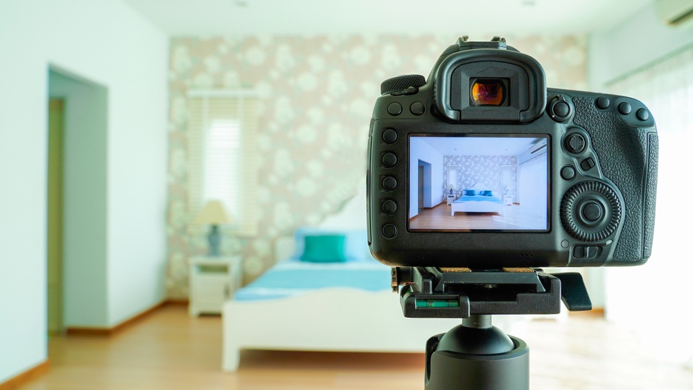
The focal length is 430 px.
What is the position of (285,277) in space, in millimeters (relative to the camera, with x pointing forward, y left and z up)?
(2912, 413, -553)

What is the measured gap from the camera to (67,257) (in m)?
3.16

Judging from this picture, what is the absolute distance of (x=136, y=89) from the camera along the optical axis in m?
3.45

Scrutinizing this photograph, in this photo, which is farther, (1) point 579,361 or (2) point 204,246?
(2) point 204,246

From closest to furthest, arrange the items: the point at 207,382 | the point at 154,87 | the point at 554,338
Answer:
1. the point at 207,382
2. the point at 554,338
3. the point at 154,87

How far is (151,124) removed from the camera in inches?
145

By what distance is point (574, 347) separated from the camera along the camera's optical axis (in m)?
2.80

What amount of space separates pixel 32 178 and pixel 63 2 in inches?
44.0

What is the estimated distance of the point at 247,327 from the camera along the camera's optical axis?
2459 millimetres

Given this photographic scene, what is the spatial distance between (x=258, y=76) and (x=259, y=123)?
423 mm

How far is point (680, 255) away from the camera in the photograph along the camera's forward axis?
108 inches

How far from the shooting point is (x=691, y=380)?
7.62ft

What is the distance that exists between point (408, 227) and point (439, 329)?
1918mm

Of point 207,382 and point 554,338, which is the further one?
point 554,338

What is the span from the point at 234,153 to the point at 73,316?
1.76m

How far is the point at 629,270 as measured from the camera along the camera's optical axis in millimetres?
3258

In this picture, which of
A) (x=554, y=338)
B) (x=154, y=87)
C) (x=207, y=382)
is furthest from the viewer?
(x=154, y=87)

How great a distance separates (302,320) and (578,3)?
2.89m

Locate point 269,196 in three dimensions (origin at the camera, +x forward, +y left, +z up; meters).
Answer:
(3.90, 0.69, -0.02)

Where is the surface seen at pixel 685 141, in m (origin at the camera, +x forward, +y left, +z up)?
(2.71, -2.12, 0.34)

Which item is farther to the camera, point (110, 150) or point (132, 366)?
point (110, 150)

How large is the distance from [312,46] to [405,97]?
3.43 metres

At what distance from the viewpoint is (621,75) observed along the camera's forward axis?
3.35 meters
